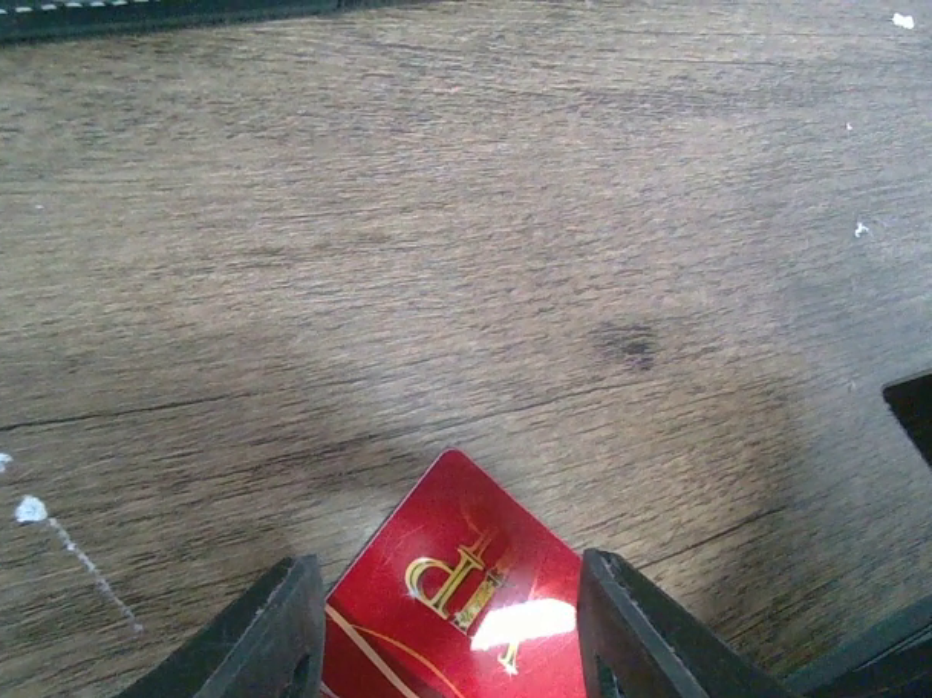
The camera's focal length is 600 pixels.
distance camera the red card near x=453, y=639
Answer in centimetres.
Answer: Approx. 10.6 cm.
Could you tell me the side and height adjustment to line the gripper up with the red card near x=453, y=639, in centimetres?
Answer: 0.0 cm right, 1.6 cm down.
